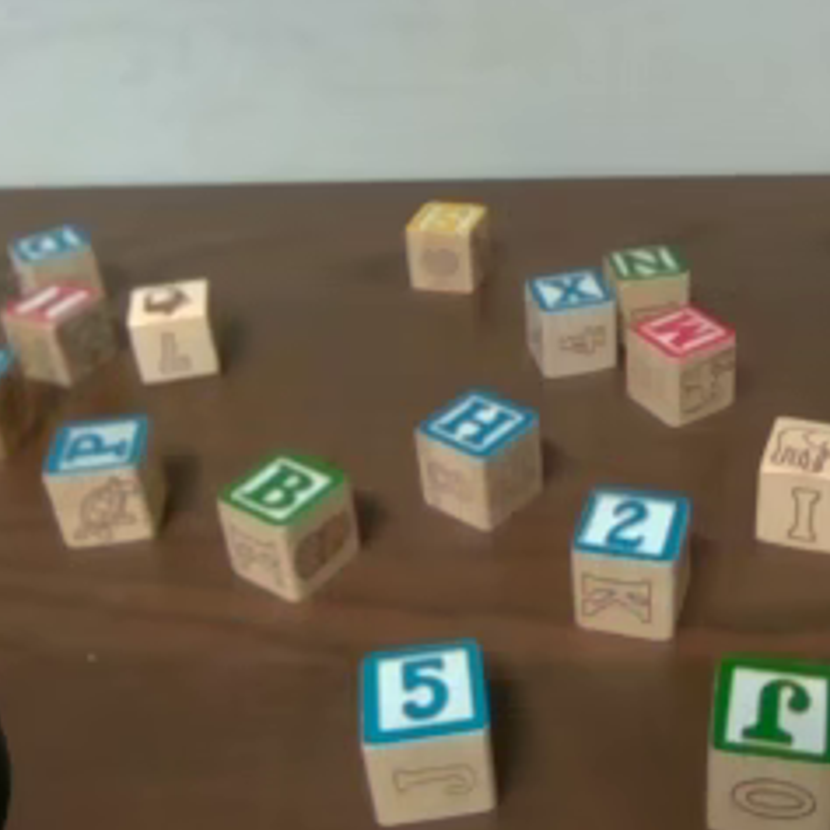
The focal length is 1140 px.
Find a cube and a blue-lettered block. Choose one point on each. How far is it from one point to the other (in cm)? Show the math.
Cube: at (478, 446), depth ~ 35.9 cm
Blue-lettered block: at (103, 467), depth ~ 35.9 cm
Gap across the image ~ 11.9 cm
Depth gap = 35.9 - 35.9 = 0.0 cm
Straight-line distance = sqrt(gap across the image**2 + depth gap**2) = sqrt(11.9**2 + 0.0**2) = 11.9 cm
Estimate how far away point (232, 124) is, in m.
0.617
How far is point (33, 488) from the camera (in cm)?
40.1
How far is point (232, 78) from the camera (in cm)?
60.4
